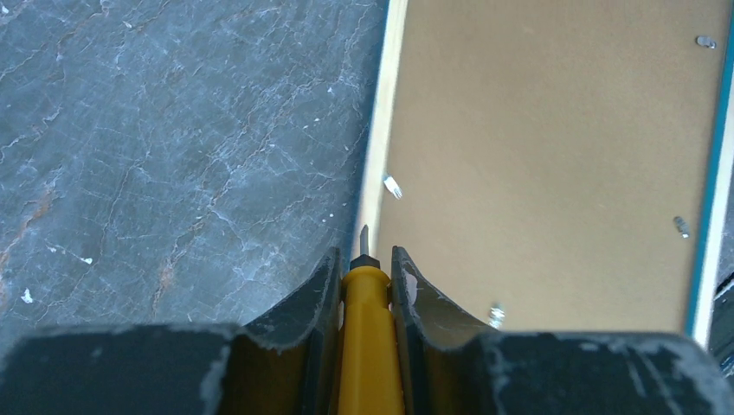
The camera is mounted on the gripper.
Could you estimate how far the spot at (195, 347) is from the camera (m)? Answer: Roughly 0.034 m from the viewpoint.
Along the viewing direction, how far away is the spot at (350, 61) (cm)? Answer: The spot at (350, 61) sits about 29.8 cm away.
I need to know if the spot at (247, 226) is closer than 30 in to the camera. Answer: yes
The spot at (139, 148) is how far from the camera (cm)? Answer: Roughly 28.1 cm from the viewpoint.
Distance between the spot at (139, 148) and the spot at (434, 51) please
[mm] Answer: Roughly 242 mm in a straight line.
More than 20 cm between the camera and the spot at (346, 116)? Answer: yes
